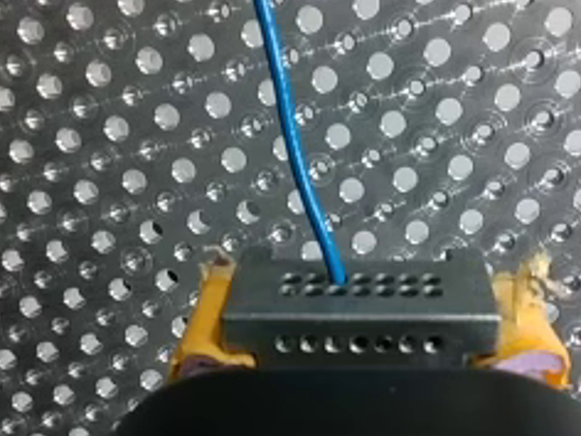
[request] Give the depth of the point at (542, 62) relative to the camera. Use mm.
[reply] 244
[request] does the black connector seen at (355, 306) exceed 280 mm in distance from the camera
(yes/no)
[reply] No.
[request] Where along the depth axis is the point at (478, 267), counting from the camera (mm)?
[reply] 126
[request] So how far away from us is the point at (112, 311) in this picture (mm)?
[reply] 304
